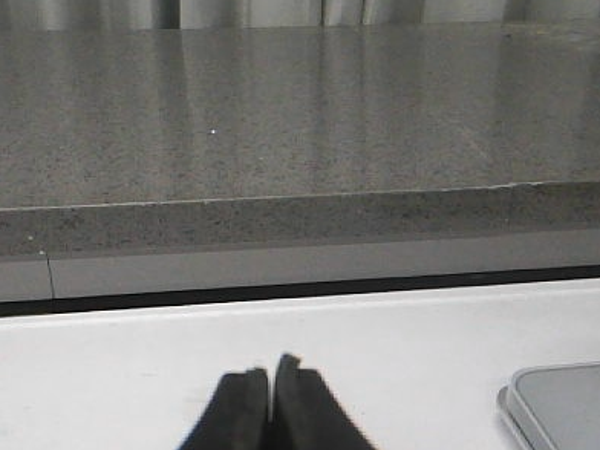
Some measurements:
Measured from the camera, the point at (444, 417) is 50 centimetres away.
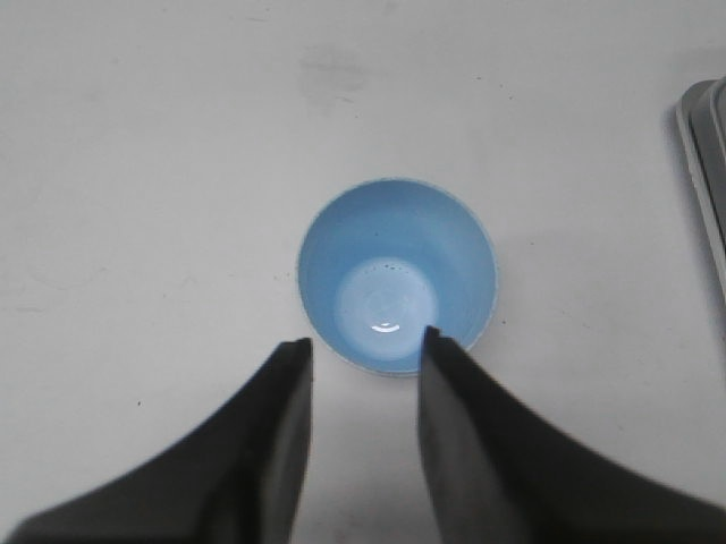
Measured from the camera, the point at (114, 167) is 30 centimetres away.
